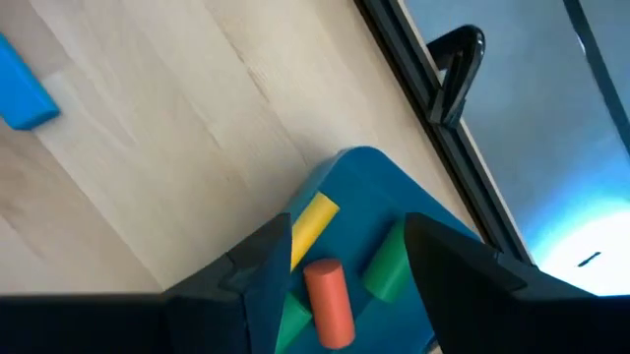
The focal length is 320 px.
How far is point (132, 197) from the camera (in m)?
0.226
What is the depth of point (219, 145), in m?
0.236
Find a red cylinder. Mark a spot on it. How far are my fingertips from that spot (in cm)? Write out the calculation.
Where the fingertips would meet: pixel (344, 229), depth ≈ 10.9 cm
Red cylinder: pixel (328, 301), depth ≈ 23.3 cm
Ahead = object depth − fingertip depth = 23.3 − 10.9 = 12.4 cm
Right of the fingertips ≈ 0.0 cm
Down from the fingertips ≈ 7.4 cm
Distance = √(ahead² + right² + down²) = √(12.4² + 0.0² + 7.4²) = 14.4 cm
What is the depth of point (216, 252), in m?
0.243
